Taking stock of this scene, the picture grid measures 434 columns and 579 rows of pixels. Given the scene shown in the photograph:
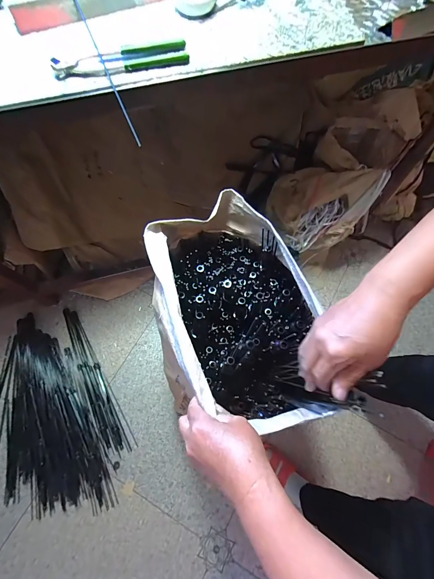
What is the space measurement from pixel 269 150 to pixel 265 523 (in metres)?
1.167

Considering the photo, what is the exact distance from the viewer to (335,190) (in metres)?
0.864

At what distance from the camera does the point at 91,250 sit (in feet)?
3.586

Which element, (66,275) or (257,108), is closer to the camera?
(257,108)

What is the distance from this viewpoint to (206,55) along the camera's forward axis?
1.625 feet

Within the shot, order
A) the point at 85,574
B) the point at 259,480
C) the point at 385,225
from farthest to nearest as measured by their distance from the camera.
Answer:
the point at 385,225 > the point at 85,574 > the point at 259,480

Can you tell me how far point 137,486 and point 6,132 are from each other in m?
1.207

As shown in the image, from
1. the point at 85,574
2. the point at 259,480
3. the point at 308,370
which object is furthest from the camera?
the point at 85,574

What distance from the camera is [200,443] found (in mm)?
289

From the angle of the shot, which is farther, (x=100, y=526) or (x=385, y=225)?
(x=385, y=225)

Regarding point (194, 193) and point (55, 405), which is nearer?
point (55, 405)

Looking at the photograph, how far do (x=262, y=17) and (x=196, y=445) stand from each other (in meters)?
0.654

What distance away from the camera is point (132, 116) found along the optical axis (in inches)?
39.72

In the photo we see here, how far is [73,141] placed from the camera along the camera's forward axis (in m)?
1.010

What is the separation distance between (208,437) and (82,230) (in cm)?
101.0

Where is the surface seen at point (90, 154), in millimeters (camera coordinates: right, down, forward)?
(-474, -503, 1060)

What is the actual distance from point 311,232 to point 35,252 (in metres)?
0.975

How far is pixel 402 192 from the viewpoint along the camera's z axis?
1.058m

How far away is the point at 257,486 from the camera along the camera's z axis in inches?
9.95

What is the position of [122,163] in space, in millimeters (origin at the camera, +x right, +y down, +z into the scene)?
(-365, -485, 1097)

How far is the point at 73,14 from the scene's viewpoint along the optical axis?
18.04 inches

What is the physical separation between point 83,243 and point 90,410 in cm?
60.3

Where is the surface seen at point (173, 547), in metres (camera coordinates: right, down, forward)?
(-0.136, 0.800, 0.880)
